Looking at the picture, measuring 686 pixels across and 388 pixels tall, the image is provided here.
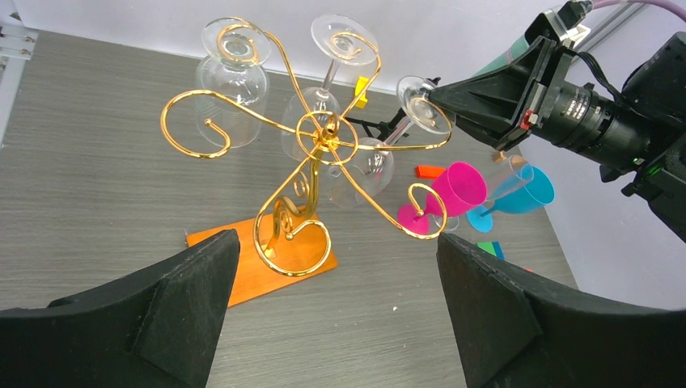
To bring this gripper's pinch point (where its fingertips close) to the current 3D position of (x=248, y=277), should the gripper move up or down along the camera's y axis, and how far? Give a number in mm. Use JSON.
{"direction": "down", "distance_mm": 105}

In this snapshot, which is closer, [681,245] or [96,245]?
[96,245]

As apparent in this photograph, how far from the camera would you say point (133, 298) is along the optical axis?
76mm

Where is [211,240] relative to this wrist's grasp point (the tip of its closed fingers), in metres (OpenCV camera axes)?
(-0.044, -0.002, -0.023)

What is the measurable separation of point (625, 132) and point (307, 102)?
311 millimetres

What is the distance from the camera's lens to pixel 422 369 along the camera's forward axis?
0.580 metres

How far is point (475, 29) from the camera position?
76.9 cm

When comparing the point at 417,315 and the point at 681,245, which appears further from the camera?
the point at 681,245

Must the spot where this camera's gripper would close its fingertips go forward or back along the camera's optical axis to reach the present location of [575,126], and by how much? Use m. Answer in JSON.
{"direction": "forward", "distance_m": 0.169}

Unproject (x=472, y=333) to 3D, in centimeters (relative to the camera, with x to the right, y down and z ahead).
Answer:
(4.1, 4.3, 10.9)

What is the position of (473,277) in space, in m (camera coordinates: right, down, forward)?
(0.040, 0.026, 0.108)

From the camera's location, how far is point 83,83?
578 mm

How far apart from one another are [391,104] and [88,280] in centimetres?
69.3

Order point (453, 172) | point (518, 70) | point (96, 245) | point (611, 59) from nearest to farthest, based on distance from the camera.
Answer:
point (518, 70)
point (96, 245)
point (453, 172)
point (611, 59)

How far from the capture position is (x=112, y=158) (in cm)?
54.0

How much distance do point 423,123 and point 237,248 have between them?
23.2 cm

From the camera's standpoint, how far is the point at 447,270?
0.134 m

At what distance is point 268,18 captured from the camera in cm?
66.7

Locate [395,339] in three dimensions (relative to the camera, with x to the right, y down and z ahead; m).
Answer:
(0.088, 0.244, 0.586)

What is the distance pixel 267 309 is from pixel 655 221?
0.797m

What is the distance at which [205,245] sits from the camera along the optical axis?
0.396ft

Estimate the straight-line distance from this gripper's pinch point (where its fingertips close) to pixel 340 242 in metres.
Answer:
0.484

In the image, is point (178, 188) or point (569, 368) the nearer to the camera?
point (569, 368)

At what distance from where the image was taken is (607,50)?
812 millimetres

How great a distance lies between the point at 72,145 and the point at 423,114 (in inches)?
20.72

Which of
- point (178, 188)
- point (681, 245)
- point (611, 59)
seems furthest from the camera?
point (611, 59)

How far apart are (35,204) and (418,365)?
620 mm
